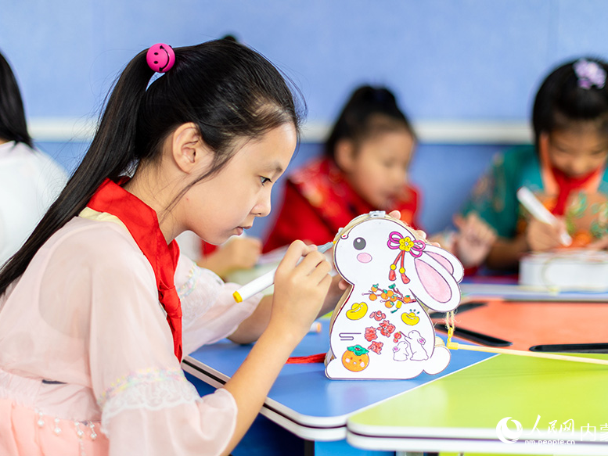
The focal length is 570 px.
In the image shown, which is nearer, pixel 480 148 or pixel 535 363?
pixel 535 363

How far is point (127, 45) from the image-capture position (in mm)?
1912

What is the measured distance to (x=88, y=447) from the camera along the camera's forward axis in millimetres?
643

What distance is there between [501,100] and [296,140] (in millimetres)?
1283

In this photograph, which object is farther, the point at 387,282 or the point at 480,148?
the point at 480,148

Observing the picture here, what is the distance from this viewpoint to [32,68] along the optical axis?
6.42ft

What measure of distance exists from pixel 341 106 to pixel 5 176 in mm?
1078

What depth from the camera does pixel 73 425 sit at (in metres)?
0.65

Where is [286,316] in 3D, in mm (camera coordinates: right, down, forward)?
(-21, 106, 682)

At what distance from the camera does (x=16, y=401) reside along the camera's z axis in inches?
26.1

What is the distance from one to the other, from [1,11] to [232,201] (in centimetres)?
167

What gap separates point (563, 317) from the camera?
103 centimetres

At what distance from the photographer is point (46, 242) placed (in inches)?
26.2

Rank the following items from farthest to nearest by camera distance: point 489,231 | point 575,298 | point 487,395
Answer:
point 489,231, point 575,298, point 487,395

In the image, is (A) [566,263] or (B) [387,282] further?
(A) [566,263]

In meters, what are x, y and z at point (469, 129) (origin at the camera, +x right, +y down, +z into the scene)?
(0.54, -0.32, 1.84)

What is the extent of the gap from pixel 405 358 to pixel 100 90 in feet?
5.34

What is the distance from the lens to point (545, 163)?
1.64m

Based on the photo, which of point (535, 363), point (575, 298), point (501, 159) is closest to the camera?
point (535, 363)

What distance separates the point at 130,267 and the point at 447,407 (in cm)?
37

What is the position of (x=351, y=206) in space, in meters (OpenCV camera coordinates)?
(0.15, -0.07, 1.75)

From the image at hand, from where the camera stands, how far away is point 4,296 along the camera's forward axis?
2.39 ft

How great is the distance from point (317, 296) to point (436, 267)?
0.15m
